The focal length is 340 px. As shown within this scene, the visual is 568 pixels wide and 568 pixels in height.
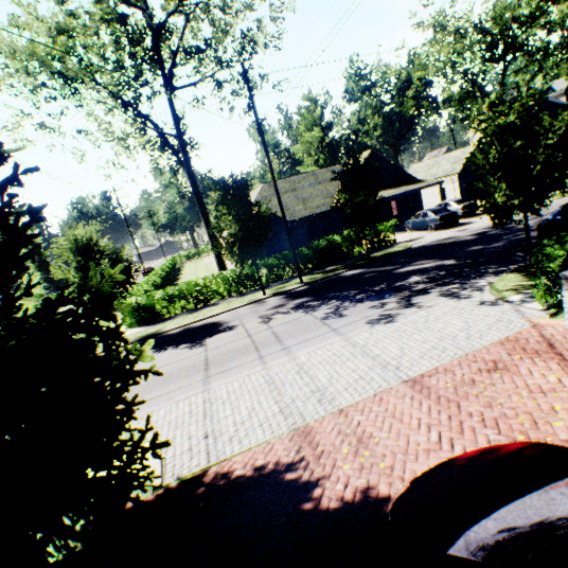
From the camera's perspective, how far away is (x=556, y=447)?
301cm

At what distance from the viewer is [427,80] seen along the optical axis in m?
75.6

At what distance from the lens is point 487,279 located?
12414mm

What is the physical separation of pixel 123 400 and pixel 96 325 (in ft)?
4.18

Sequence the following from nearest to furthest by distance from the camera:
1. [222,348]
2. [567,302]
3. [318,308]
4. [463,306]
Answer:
1. [567,302]
2. [463,306]
3. [222,348]
4. [318,308]

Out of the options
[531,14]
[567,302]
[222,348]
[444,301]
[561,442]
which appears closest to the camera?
[561,442]

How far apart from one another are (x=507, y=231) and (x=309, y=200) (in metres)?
19.3

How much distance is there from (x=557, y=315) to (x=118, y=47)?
2472 centimetres

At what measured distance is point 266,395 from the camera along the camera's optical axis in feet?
28.1

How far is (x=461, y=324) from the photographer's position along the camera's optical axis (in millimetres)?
9372

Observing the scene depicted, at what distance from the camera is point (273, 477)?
18.4ft

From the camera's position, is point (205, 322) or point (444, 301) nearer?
point (444, 301)

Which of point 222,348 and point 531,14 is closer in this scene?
point 222,348

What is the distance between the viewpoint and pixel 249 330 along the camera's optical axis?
1452 cm

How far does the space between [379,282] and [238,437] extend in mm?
10933

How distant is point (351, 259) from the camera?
77.0 feet

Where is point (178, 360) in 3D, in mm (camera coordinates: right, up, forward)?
(-4089, -3009, 13206)

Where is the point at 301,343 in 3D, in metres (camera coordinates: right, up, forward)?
(0.60, -2.04, 11.39)

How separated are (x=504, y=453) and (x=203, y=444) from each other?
603 centimetres

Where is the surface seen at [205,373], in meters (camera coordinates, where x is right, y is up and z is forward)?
(-2.61, -2.99, 11.22)

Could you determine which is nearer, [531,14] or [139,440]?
[139,440]

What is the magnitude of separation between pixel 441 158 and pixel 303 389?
41.9 meters

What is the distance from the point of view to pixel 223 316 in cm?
1825
